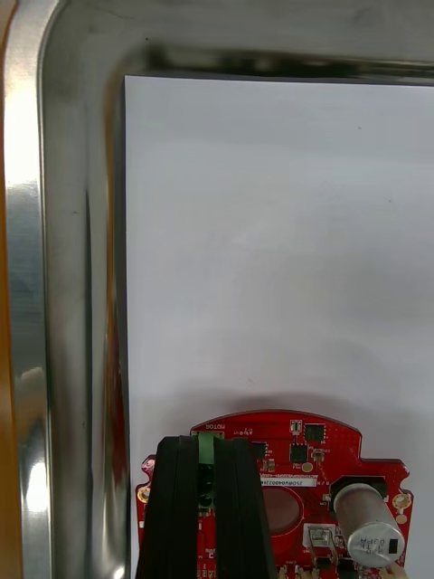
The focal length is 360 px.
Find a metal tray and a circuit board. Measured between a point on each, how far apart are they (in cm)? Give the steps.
Metal tray: pixel (65, 156), depth ≈ 10.5 cm
Circuit board: pixel (300, 467), depth ≈ 12.1 cm
Difference across the image ≈ 12.5 cm
Depth difference = 12.1 − 10.5 = 1.6 cm
Total distance = √(difference across the image² + depth difference²) = √(12.5² + 1.6²) = 12.6 cm
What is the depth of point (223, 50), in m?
0.106
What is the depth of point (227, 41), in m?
0.104
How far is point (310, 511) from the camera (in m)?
0.122
